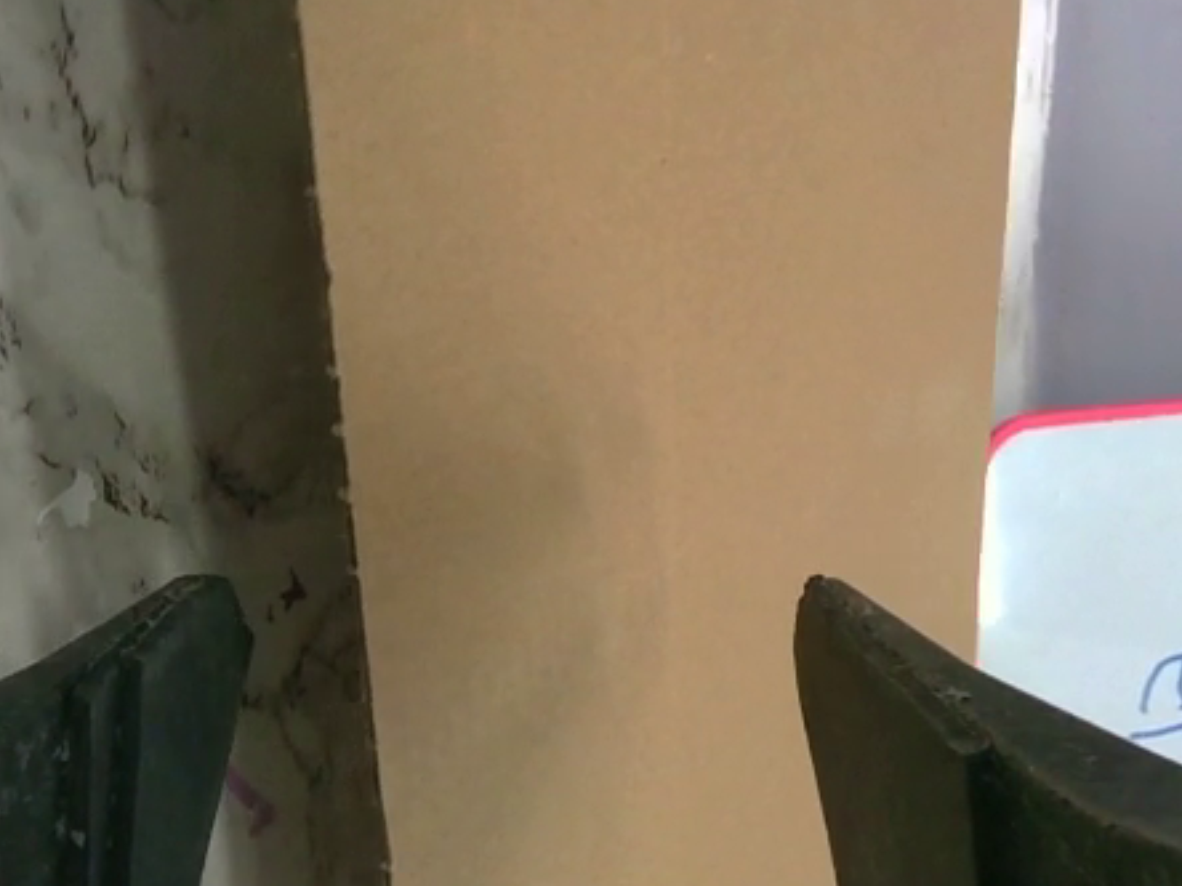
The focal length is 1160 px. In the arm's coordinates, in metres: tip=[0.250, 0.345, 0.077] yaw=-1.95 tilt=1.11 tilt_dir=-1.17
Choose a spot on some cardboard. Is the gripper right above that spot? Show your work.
Cardboard: at (661, 9)
Going straight down, the gripper lands at: (485, 594)
Gap right in the image ≈ 0.035 m
Gap up in the image ≈ 0.076 m
Image right, in the arm's axes = (cos(yaw), sin(yaw)) = (cos(-1.95), sin(-1.95)) = (-0.370, -0.929)
Image up, in the arm's axes = (-sin(yaw), cos(yaw)) = (0.929, -0.370)
Move = gap right × image right + gap up × image up = 0.035 × (-0.370, -0.929) + 0.076 × (0.929, -0.370) = (0.058, -0.061) m
Goal = tip + move = (0.250, 0.345) + (0.058, -0.061) = (0.308, 0.284) m
Distance to move = √(0.058² + (-0.061)²) = 0.084 m
Lined up (within 0.02 m)? 0.084 ≥ 0.02, so no
